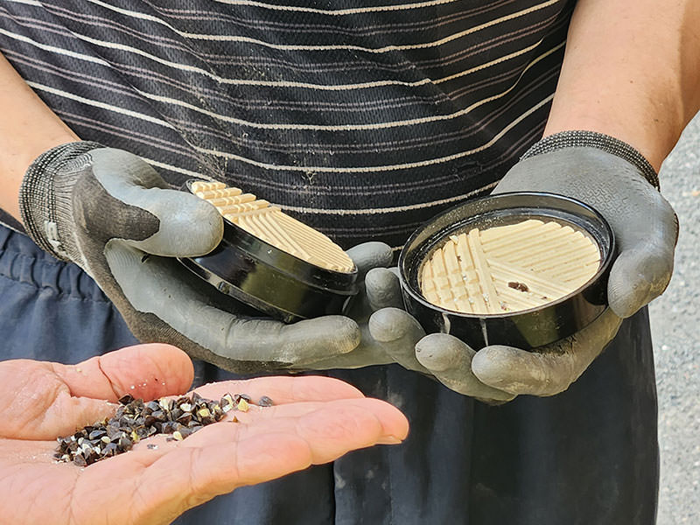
A grasp on the black round container seen at x=521, y=320 requires a jaw opening of about 90 millimeters.
distance from the black round container seen at x=521, y=320 to the gray work glove seen at x=146, y=271 is roughly 170 millimeters
Measured along its longest side, the beige ridged plate seen at x=509, y=268 is about 82 millimeters.
